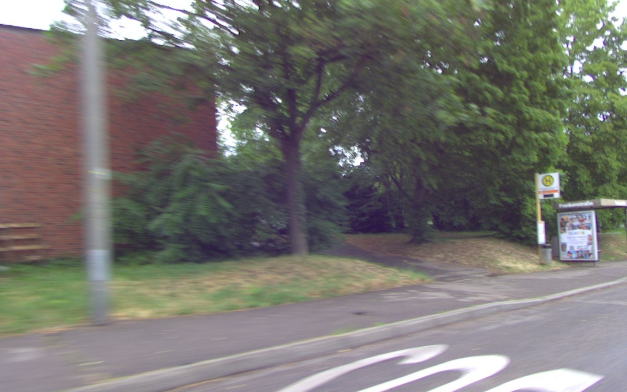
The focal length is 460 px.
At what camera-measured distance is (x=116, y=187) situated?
42.9ft

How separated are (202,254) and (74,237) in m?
3.91

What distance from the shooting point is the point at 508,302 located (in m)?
8.65

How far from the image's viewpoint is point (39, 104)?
12690 mm

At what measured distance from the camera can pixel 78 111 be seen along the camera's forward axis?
1332 centimetres

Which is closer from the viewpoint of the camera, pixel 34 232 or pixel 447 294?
pixel 447 294

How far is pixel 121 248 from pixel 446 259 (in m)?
11.5

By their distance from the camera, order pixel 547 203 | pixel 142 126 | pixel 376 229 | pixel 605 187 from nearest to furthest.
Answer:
pixel 142 126 < pixel 547 203 < pixel 605 187 < pixel 376 229

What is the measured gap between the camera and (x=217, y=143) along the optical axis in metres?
16.2

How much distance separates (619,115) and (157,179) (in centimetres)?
2420

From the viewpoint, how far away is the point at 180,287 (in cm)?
881

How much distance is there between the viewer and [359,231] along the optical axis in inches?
1126

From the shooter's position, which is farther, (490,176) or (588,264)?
(490,176)

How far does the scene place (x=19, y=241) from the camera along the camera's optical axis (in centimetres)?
1206

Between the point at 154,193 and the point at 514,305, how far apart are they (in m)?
9.34

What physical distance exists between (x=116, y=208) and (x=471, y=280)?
9.75 meters

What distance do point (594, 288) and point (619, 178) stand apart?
1566 centimetres

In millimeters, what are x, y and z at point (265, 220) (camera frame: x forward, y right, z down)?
(12914, -1348, 677)

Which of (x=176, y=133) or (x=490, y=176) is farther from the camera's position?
(x=490, y=176)

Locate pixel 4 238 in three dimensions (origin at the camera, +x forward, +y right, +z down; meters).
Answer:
(11.73, -7.99, 1.06)

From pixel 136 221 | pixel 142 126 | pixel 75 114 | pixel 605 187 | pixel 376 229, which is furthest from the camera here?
pixel 376 229

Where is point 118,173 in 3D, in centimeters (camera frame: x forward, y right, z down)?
(1379, -588, -63)

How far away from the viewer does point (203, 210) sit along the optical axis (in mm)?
11495
